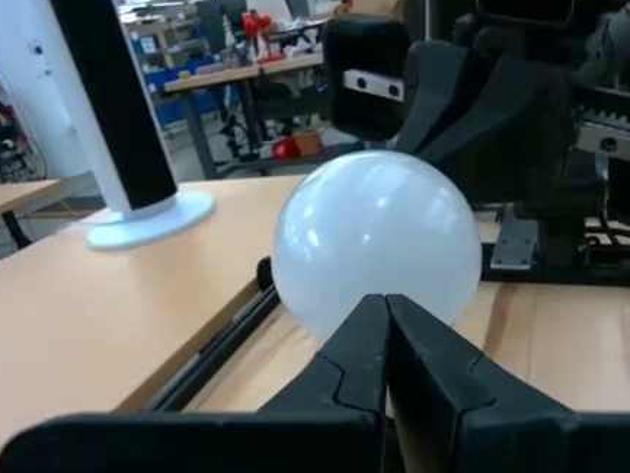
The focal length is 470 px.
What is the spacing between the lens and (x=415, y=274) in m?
0.126

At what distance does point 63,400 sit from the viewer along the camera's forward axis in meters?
0.568

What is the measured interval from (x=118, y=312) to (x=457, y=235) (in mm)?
717

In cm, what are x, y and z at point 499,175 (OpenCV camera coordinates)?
(7.5, -2.5, 18.6)

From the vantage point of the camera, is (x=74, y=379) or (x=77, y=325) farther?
(x=77, y=325)

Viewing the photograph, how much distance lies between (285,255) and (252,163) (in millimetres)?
2915

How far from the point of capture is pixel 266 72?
2406 mm

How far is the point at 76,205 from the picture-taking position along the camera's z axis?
11.850 ft

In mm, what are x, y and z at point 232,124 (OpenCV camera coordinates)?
(-558, -759, 3224)

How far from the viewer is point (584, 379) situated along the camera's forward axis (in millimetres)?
417

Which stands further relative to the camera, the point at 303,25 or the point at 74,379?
the point at 303,25

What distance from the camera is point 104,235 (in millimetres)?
1057

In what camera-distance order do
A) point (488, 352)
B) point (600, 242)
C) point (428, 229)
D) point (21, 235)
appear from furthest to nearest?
point (21, 235), point (600, 242), point (488, 352), point (428, 229)

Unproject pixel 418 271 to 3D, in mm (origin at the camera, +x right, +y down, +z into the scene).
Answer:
(28, 9, 126)

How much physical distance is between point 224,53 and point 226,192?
1.780 meters

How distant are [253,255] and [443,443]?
0.775 metres

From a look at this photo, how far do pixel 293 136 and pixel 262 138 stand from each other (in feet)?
1.126

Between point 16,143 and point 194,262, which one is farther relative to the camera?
point 16,143

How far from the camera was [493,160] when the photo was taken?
180mm

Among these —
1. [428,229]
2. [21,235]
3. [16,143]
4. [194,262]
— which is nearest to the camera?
[428,229]

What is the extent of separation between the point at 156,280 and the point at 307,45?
2.009 m

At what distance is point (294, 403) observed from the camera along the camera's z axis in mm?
59

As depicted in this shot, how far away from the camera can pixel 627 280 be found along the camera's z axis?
517 millimetres
